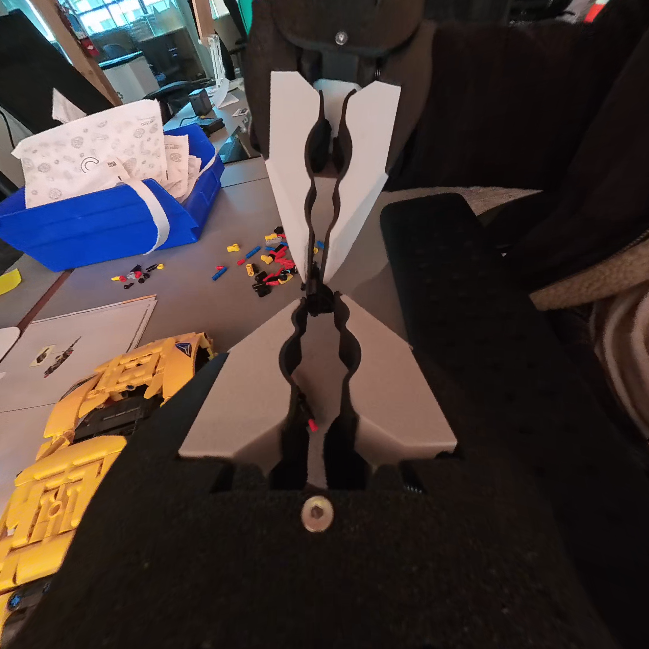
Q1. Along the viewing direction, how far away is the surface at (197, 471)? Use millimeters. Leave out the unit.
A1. 60

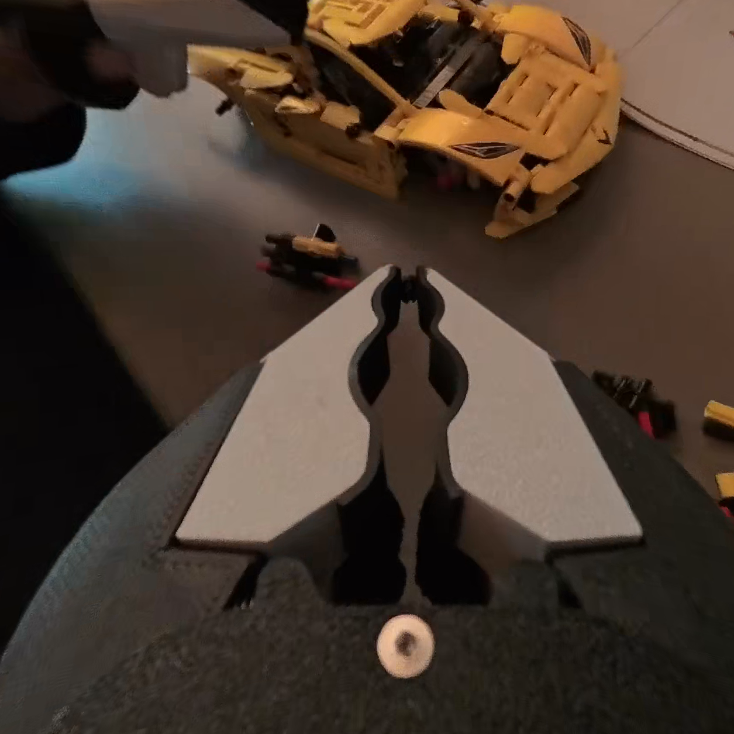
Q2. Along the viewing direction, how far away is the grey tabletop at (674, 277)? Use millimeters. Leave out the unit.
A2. 204

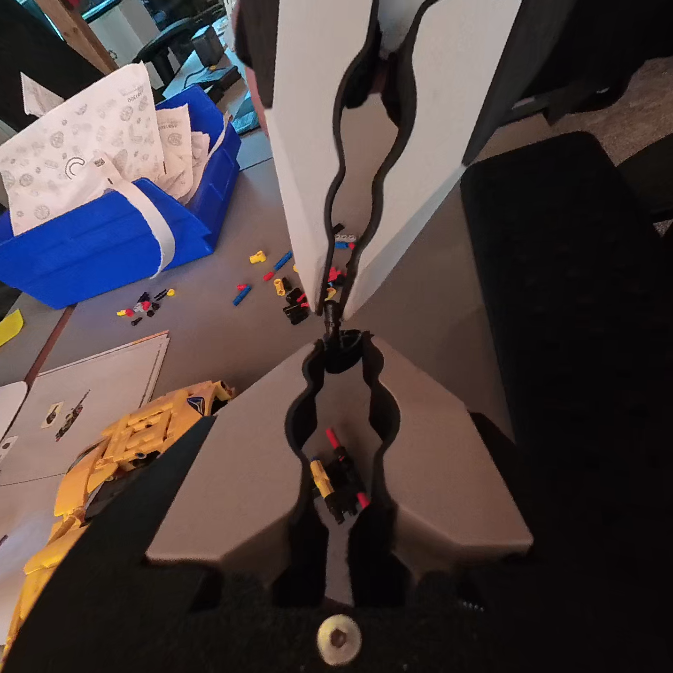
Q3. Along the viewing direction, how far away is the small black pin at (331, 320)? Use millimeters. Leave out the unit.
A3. 141

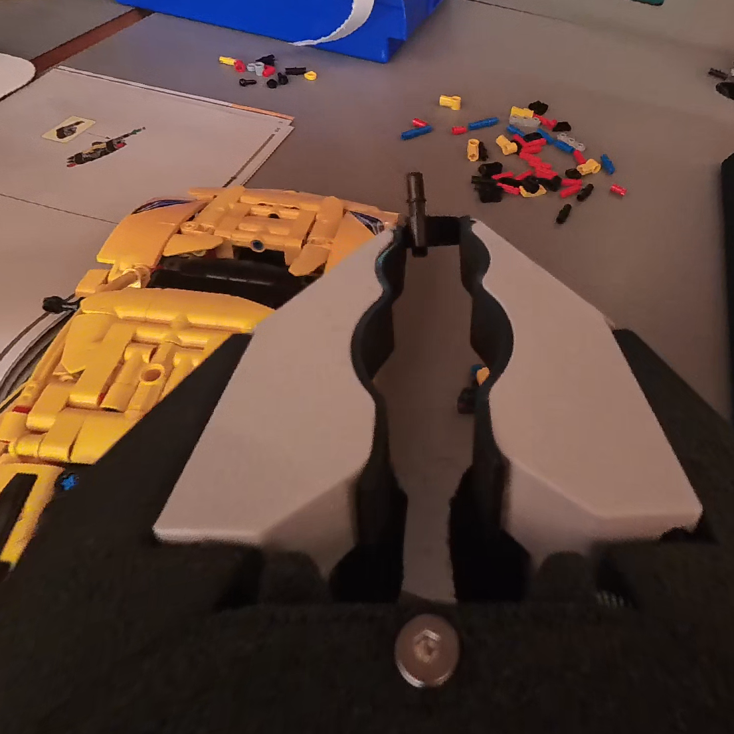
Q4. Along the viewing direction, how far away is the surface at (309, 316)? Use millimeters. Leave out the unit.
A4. 100

